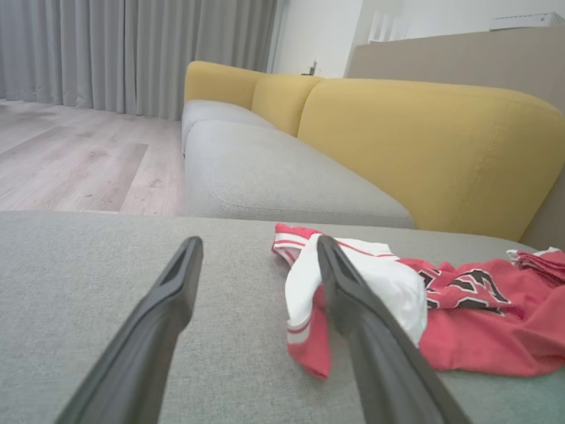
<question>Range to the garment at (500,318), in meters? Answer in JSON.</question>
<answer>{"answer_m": 0.28}</answer>
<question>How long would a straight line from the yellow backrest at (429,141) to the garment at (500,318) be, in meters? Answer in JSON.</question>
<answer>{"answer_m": 0.64}</answer>
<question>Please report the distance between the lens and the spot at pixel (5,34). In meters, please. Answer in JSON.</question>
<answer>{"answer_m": 2.46}</answer>
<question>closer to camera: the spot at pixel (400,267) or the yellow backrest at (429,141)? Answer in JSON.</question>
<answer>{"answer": "spot at pixel (400,267)"}</answer>
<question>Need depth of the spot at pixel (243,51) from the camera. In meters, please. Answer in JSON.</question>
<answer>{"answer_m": 3.27}</answer>
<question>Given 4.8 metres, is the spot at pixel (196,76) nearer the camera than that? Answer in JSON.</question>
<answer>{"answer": true}</answer>
